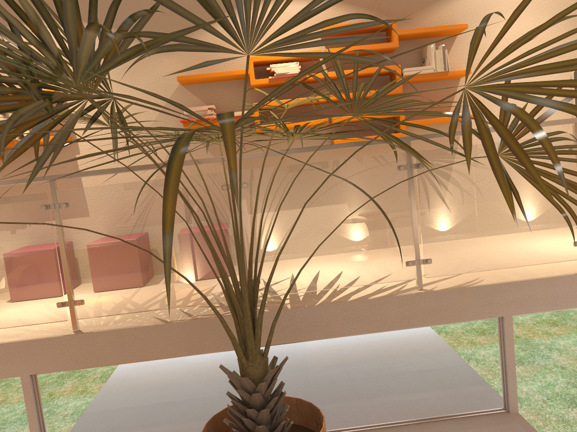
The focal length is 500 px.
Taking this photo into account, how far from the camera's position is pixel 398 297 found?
287 cm

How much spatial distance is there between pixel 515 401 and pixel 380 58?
2763 millimetres

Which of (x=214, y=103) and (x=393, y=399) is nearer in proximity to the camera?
(x=393, y=399)

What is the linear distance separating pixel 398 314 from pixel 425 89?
2.18m

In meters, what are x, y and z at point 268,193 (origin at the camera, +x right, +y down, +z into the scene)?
(-0.10, -0.11, 2.46)

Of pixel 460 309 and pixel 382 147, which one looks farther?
pixel 382 147

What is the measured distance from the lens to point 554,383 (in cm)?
301

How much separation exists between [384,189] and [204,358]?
1419 mm

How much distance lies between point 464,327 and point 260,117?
2.52 m

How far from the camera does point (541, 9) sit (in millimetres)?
4192

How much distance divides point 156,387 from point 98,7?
3002 millimetres

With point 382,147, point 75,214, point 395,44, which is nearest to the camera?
point 75,214

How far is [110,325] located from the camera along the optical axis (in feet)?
9.53

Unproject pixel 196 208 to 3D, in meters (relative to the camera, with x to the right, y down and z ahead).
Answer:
(-0.52, -0.04, 2.80)

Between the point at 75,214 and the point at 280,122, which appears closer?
the point at 75,214

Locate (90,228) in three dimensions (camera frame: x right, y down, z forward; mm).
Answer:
(-1101, 67, 2779)

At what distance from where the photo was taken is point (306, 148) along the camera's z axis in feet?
9.23

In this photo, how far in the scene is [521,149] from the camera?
4.10 ft

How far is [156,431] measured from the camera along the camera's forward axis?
2921 mm

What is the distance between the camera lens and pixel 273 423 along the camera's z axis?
2240 millimetres

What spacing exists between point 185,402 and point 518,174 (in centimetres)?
234

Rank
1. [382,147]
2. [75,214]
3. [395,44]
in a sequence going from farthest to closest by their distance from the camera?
[382,147], [395,44], [75,214]

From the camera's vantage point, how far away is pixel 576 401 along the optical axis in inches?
119
